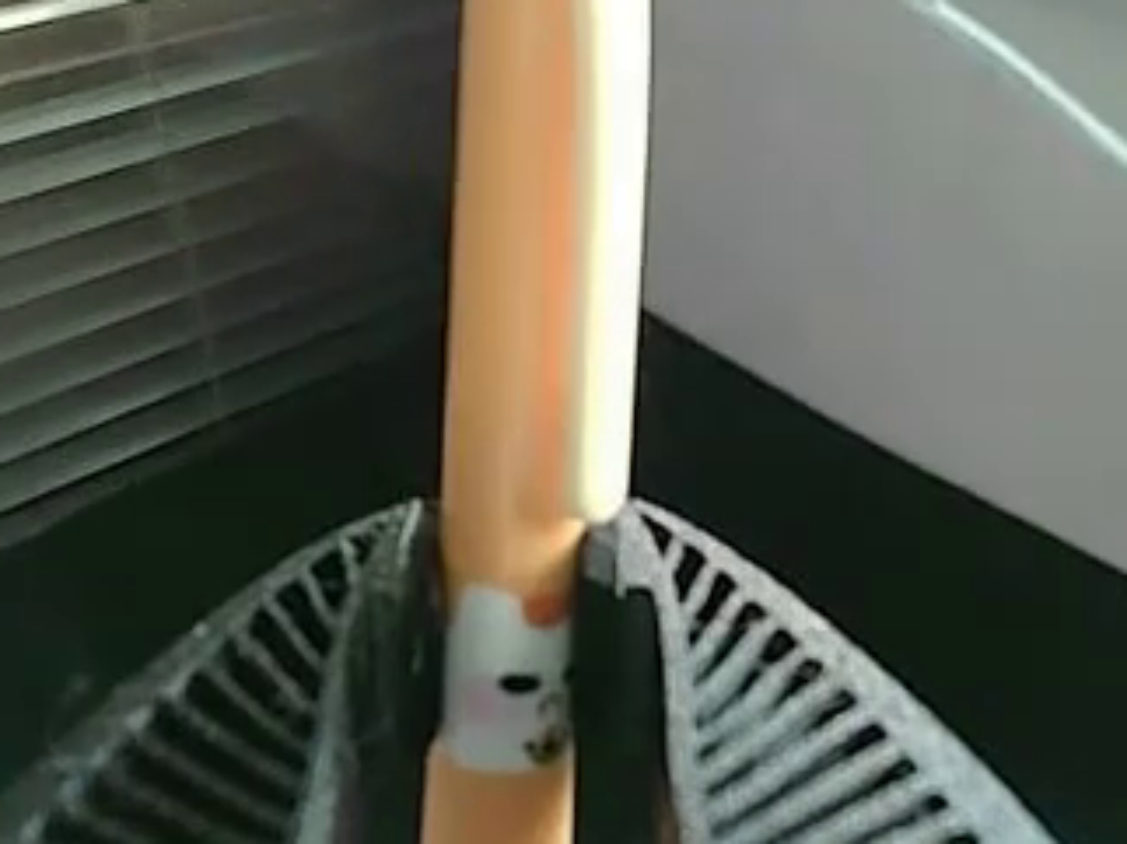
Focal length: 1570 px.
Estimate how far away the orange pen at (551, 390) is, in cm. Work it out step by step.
Physical size ≈ 1.6 cm
Endpoints: (445, 385), (630, 394)
Size in pixels = √((630 − 445)² + (394 − 385)²) = 185 px
Distance = focal length × physical size / size in pixels = 1570 × 1.6 / 185 = 13.6 cm
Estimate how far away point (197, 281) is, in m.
0.81
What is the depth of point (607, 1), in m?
0.13
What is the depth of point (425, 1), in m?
0.85
